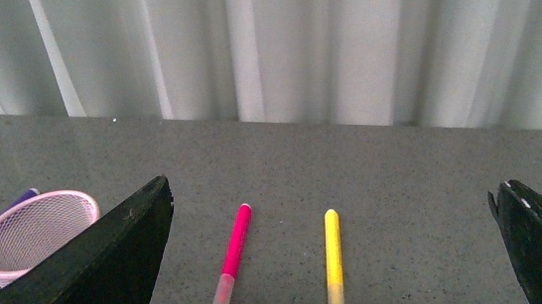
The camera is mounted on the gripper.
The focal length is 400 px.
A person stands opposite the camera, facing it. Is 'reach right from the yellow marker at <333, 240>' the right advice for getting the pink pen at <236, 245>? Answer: Yes.
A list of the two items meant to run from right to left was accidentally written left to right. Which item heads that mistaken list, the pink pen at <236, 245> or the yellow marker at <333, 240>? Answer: The pink pen.
